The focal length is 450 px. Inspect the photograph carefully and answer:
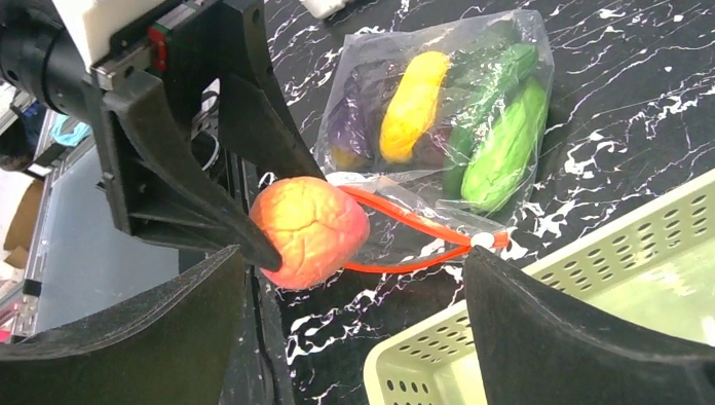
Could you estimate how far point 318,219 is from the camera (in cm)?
23.5

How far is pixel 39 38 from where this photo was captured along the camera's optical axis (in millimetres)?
198

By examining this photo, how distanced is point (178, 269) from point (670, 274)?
545mm

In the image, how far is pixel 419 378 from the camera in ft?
1.08

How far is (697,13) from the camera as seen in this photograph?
0.35 metres

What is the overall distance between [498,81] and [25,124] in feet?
5.31

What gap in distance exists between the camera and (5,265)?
2.21m

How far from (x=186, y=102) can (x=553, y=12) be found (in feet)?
1.20

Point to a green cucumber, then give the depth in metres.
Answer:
(503, 141), 0.348 metres

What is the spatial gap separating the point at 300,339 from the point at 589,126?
0.33 meters

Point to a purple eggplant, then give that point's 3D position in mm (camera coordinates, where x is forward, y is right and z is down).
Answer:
[354,130], at (437, -3, -71)

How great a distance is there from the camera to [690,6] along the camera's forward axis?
351mm

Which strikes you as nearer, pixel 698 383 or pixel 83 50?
pixel 698 383

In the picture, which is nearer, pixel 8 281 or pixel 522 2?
pixel 522 2

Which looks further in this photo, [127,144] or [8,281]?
[8,281]

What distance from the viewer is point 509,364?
0.10 meters

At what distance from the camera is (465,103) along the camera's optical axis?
1.181ft

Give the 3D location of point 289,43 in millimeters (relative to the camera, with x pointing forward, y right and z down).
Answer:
(671, -104, -241)

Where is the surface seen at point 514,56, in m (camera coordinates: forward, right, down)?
(0.345, 0.122, -0.115)
